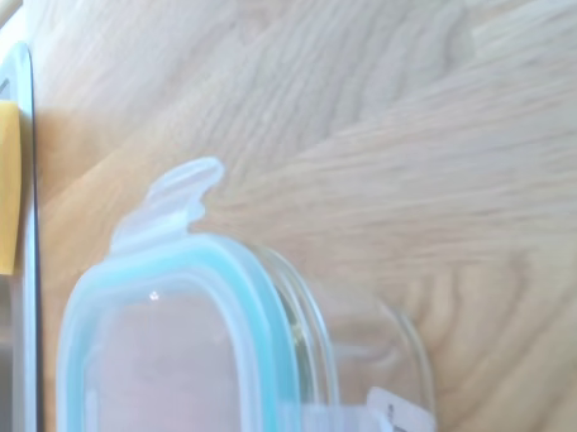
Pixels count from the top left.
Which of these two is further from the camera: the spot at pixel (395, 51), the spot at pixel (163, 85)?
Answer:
The spot at pixel (163, 85).
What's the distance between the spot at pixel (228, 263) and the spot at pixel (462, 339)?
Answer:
Approximately 2.6 inches.
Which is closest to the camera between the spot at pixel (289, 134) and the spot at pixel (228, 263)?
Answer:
The spot at pixel (228, 263).
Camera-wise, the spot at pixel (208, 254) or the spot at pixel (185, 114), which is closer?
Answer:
The spot at pixel (208, 254).
